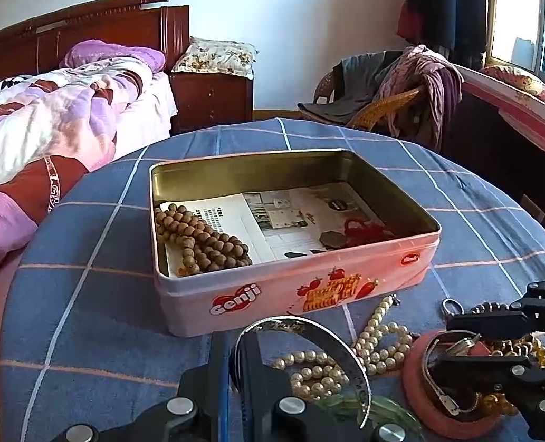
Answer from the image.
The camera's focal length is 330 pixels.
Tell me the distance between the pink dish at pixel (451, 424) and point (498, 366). About 42 mm
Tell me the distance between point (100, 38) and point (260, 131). About 2025 mm
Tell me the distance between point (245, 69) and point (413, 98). About 1194 mm
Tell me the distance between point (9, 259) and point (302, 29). About 2386 mm
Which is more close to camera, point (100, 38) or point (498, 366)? Point (498, 366)
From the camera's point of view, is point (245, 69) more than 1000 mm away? Yes
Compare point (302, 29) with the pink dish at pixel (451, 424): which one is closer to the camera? The pink dish at pixel (451, 424)
